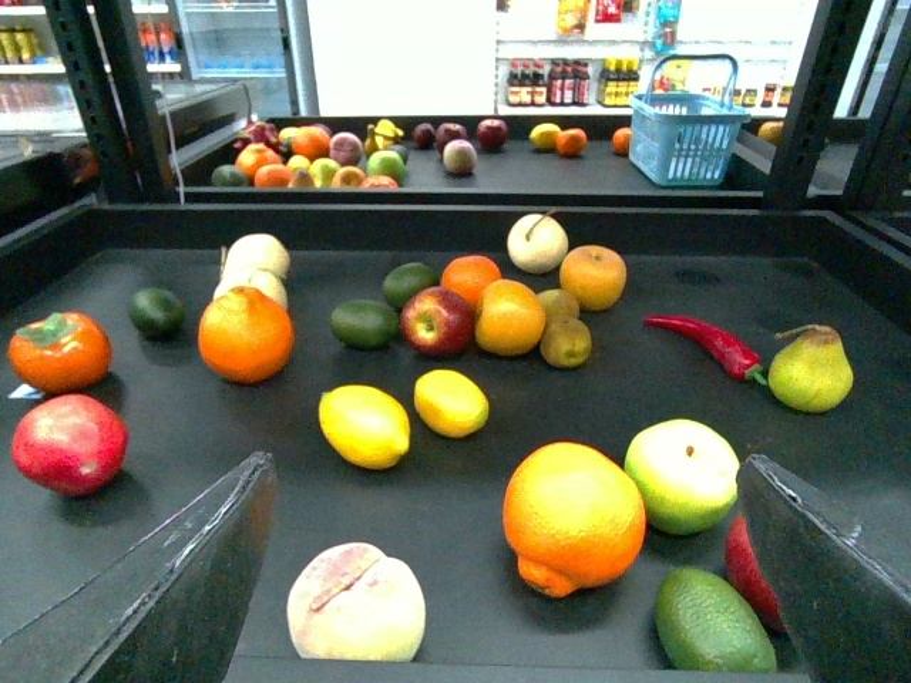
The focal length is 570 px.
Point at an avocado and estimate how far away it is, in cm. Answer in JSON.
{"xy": [715, 623], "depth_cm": 32.1}
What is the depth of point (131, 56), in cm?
90.6
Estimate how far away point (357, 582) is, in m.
0.328
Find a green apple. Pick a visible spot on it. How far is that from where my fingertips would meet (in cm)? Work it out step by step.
Where the fingertips would meet: pixel (499, 475), depth: about 10.0 cm
Green apple: pixel (683, 475), depth: about 41.5 cm
Forward = object depth - fingertip depth = 41.5 - 10.0 = 31.5 cm
Right of the fingertips: about 16.0 cm
Down from the fingertips: about 7.1 cm
Total distance = sqrt(forward^2 + right^2 + down^2) = sqrt(31.5^2 + 16.0^2 + 7.1^2) = 36.0 cm
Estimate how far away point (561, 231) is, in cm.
86.6
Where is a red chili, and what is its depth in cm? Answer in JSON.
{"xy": [703, 343], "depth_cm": 68.9}
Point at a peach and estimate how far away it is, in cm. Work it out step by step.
Position in the image: (356, 604)
Opposite edges: (288, 599), (424, 603)
Span in the image = sqrt((424 - 288)^2 + (603 - 599)^2) = 136 px
Physical span: about 8.0 cm
Distance from the camera = focal length * physical span / span in the image = 570 * 8.0 / 136 = 33.5 cm
